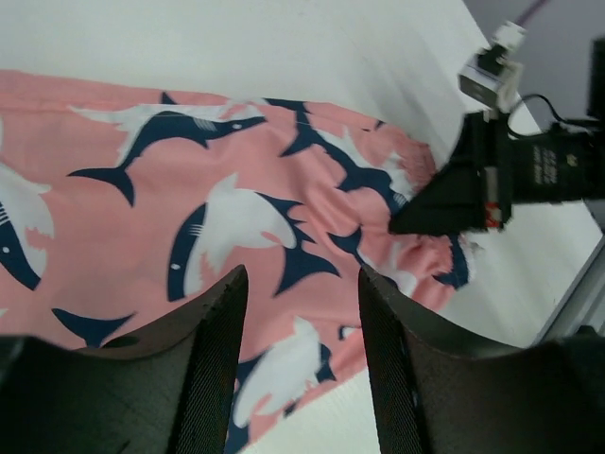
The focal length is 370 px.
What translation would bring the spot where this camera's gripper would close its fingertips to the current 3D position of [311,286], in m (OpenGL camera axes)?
(0.006, -0.029, -0.146)

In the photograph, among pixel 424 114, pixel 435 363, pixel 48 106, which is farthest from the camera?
pixel 424 114

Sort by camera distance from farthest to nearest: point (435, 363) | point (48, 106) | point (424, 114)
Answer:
point (424, 114) → point (48, 106) → point (435, 363)

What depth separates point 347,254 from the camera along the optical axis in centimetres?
33.0

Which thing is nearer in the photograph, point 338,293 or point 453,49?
point 338,293

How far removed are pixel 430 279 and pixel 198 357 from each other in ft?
0.881

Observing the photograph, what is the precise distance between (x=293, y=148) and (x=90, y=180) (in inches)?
6.03

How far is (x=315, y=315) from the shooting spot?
0.947 ft

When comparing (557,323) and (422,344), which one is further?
(557,323)

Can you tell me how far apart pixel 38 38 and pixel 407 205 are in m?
0.325

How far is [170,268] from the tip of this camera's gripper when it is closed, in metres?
0.157

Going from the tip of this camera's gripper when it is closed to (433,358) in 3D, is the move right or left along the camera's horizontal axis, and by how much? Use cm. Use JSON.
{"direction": "right", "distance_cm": 2.4}

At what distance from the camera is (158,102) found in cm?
29.6

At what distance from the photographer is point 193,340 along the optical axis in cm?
8.0

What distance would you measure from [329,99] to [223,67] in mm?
107

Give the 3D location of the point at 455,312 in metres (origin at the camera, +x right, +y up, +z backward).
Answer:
(0.155, -0.088, -0.383)

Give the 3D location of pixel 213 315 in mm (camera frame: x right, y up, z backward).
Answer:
(-24, -23, -97)

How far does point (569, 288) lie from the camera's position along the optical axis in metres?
0.468

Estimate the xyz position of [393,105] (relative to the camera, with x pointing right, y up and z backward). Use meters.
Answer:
(0.097, 0.134, -0.410)

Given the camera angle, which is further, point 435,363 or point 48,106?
point 48,106

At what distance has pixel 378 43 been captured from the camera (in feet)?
1.390

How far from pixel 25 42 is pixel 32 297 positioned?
0.622 ft

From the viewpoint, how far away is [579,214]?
0.515 m

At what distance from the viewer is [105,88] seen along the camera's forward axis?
0.941 feet

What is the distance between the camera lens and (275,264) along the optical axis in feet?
0.963

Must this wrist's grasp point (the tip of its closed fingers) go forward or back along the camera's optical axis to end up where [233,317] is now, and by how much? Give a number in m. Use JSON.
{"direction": "back", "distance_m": 0.028}

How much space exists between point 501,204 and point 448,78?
0.240 meters
